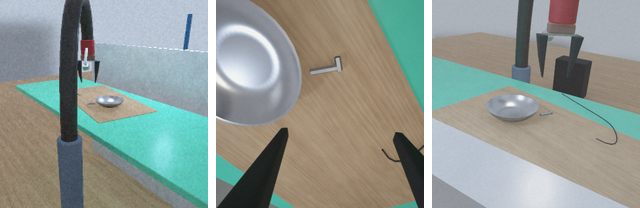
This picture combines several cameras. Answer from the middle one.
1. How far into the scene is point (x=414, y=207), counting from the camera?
0.386m
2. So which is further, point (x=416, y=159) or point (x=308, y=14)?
point (x=308, y=14)
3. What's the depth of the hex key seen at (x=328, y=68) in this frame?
0.210m
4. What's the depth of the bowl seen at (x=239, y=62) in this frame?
0.219m
